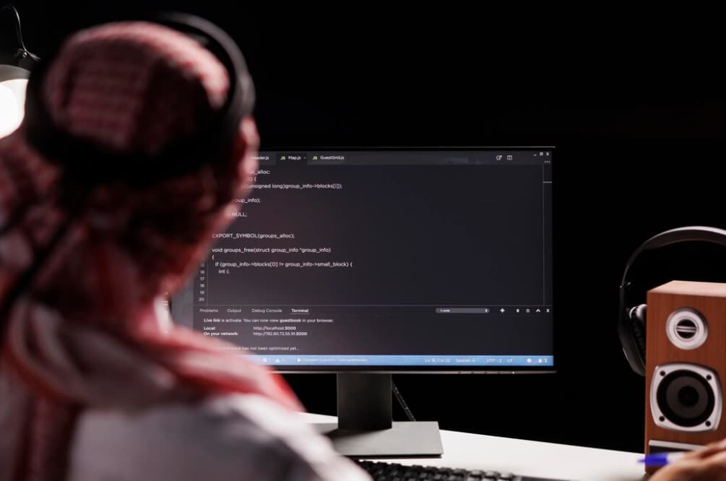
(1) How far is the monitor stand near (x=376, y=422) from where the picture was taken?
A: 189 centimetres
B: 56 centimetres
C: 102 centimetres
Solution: A
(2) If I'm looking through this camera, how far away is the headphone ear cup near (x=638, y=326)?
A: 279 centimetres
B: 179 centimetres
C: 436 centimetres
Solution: B
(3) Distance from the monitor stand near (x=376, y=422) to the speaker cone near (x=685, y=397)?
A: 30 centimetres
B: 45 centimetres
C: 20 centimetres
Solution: B
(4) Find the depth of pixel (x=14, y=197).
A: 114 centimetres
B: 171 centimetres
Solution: A
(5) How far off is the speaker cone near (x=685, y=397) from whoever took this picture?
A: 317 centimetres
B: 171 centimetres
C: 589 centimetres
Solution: B
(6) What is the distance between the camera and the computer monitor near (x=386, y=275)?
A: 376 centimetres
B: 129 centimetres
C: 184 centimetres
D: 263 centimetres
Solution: C
